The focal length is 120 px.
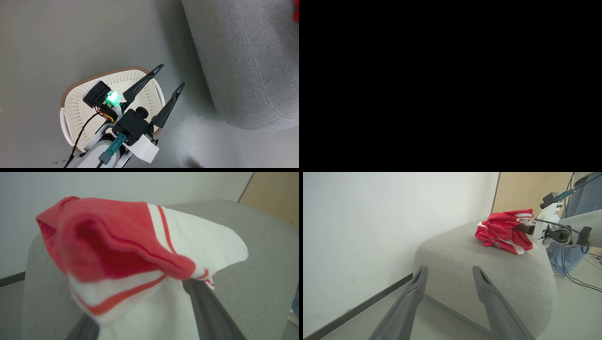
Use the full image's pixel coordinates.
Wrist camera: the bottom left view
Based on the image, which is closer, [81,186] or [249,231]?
[249,231]

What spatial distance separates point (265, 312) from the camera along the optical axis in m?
0.186

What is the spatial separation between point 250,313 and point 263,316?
0.97 inches

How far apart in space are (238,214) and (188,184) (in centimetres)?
38.2

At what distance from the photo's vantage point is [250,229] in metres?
0.390

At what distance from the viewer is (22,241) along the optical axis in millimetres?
464

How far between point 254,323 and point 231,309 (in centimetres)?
3.8

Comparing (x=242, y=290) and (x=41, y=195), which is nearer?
(x=242, y=290)

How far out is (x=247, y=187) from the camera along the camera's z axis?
94.3cm

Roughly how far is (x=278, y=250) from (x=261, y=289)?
0.199 meters

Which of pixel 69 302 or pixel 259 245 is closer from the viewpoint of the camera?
pixel 69 302

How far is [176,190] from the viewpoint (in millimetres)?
703

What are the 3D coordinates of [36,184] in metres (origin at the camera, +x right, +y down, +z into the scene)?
(-0.392, -0.248, 0.381)

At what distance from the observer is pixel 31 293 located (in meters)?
0.186

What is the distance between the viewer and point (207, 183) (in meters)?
0.777

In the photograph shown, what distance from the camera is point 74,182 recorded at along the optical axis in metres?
0.434

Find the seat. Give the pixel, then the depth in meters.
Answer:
(256,277), 0.237 meters

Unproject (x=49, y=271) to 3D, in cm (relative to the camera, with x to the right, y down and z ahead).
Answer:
(-18.4, 3.0, 21.0)
